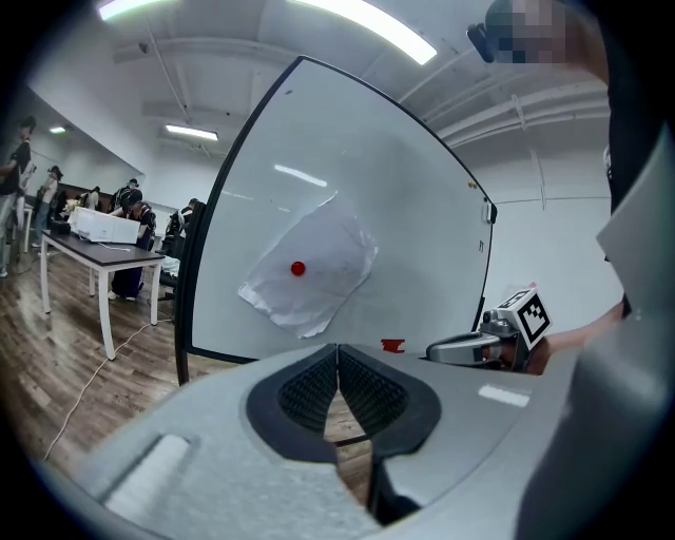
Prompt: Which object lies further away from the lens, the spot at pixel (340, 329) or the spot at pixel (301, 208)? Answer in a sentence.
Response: Depth comparison of the spot at pixel (340, 329) and the spot at pixel (301, 208): the farther is the spot at pixel (340, 329).

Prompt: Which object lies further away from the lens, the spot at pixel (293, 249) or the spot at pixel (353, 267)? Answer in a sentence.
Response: Depth comparison of the spot at pixel (293, 249) and the spot at pixel (353, 267): the farther is the spot at pixel (353, 267).

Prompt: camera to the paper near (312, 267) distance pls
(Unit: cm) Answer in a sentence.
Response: In camera coordinates, the paper near (312, 267) has a depth of 35.4cm.

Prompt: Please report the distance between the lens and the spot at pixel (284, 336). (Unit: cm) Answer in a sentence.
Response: From the lens, the spot at pixel (284, 336) is about 34.5cm away.

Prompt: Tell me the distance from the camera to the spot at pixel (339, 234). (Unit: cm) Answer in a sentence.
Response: The range from the camera to the spot at pixel (339, 234) is 35.8cm.

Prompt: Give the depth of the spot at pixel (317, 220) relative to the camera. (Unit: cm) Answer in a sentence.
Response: From the viewpoint of this photo, the spot at pixel (317, 220) is 33.0cm away.

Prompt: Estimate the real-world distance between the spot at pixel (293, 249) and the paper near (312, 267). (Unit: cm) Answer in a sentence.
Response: Taking depth into account, the spot at pixel (293, 249) and the paper near (312, 267) are 5.8cm apart.

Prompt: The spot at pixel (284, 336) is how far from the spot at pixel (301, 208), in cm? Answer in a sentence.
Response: The distance separating the spot at pixel (301, 208) and the spot at pixel (284, 336) is roughly 29.8cm.

